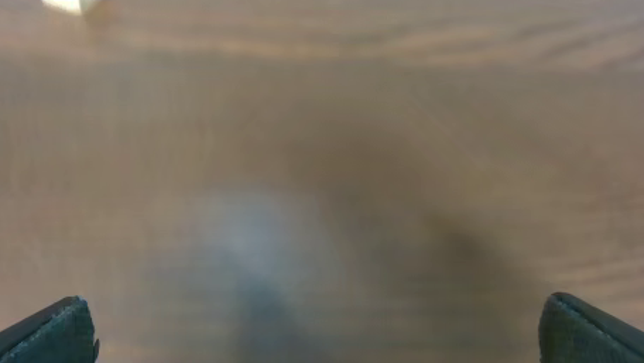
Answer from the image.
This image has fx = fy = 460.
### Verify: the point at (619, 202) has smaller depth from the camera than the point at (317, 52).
Yes.

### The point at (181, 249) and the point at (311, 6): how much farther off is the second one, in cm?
10.6

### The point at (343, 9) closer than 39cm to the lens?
Yes.

